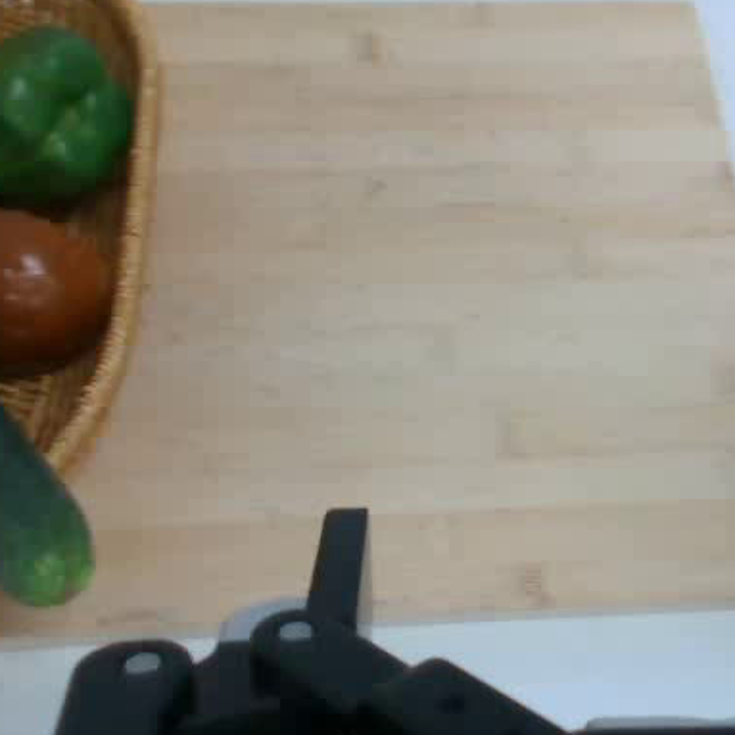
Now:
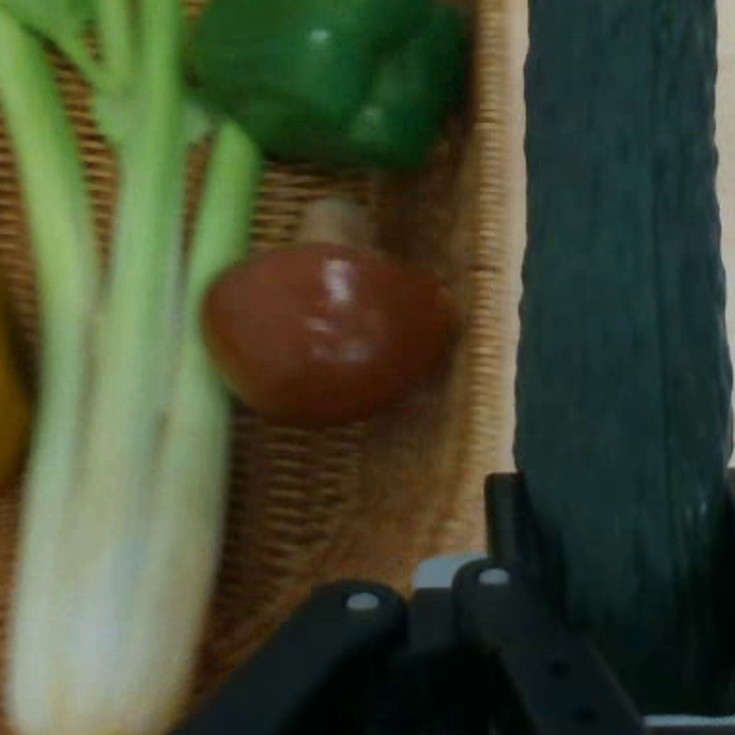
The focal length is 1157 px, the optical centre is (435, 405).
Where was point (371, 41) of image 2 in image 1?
[60, 93]
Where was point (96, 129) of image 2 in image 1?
out of view
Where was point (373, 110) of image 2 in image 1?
[57, 136]
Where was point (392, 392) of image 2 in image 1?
[58, 331]
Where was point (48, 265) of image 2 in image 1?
out of view
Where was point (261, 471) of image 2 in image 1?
out of view
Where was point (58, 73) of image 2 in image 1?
out of view
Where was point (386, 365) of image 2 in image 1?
[52, 304]
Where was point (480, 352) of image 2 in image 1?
[118, 285]
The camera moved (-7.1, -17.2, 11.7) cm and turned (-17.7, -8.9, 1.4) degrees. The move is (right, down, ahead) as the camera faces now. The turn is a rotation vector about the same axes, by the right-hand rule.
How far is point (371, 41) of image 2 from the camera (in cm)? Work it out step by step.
Same point in image 1: (60, 93)
Lens distortion: small
Without the rotation = (60, 93) rotated by (17.7, 8.9, -1.4) degrees = (200, -309)
Parallax in y = -309 − 41 = -350 px
Pixels from centre = -309 − 405 = -714 px
Depth = (focal length × move down − pixels from centre × move ahead) ÷ parallax = (1157 × (-17.2) − (-714) × 11.7) ÷ (-350) = (-19900.4 − (-8353.8)) ÷ (-350) = -11546.6 ÷ (-350) = 33.0 cm
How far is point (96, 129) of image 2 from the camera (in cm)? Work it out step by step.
Same point in image 1: out of view, so can't triangulate
Depth ≈ 41.9 cm
